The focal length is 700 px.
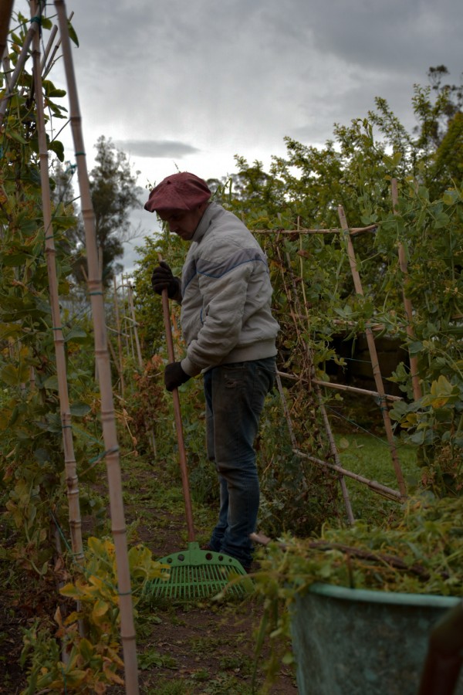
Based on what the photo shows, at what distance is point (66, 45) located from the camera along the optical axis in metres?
1.62

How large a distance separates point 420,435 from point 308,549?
1564mm

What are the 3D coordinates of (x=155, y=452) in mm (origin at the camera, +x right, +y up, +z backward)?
(-730, -1011, -6680)

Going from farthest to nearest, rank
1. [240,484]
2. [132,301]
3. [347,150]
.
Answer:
[132,301], [347,150], [240,484]

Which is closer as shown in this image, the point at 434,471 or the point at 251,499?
the point at 434,471

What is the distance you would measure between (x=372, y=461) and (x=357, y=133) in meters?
4.70

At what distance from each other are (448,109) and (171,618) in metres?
20.0

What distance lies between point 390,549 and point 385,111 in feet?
42.4

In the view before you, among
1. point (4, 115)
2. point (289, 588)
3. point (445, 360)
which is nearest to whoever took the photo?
point (289, 588)

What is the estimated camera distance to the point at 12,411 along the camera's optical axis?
2.41m

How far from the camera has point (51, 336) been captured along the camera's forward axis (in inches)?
92.7

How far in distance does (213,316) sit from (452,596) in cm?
204

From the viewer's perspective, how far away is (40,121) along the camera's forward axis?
2.08m

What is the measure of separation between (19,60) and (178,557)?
2259 millimetres

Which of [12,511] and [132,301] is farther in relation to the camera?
[132,301]

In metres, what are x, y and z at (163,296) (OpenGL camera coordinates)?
(-0.37, 0.28, -3.85)

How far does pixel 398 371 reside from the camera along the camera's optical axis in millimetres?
3100

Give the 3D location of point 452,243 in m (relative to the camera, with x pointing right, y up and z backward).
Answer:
(0.92, 0.43, -2.89)

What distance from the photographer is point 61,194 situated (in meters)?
2.23

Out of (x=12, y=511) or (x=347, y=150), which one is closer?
(x=12, y=511)

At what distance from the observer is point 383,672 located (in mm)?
1311

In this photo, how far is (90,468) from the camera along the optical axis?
93.3 inches

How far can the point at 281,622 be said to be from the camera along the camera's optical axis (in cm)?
150
